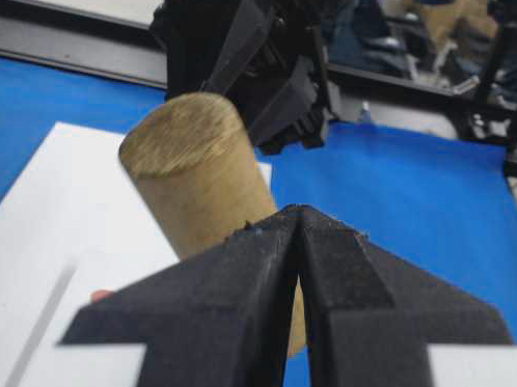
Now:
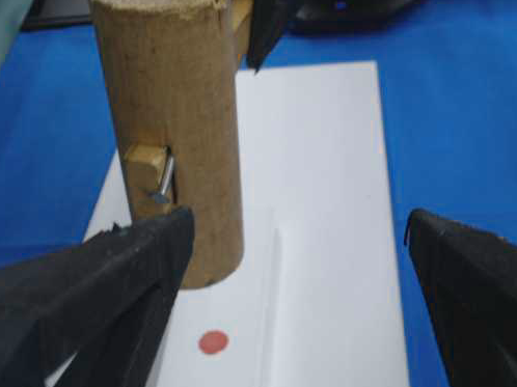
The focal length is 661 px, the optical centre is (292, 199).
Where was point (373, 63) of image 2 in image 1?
[270, 165]
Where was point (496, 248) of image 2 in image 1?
on the gripper
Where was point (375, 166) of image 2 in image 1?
hidden
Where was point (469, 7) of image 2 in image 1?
[356, 144]
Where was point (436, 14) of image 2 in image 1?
[328, 141]
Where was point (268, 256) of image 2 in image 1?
hidden
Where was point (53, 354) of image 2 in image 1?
on the gripper
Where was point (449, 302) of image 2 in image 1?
on the gripper
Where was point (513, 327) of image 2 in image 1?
on the gripper
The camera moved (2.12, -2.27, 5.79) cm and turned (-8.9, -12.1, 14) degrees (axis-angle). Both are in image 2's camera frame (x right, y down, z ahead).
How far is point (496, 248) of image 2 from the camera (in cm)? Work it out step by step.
In image 1: it moves with the camera, so can't triangulate
Depth: about 12.5 cm
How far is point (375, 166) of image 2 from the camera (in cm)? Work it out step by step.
In image 1: hidden, so can't triangulate
Depth: about 49.0 cm
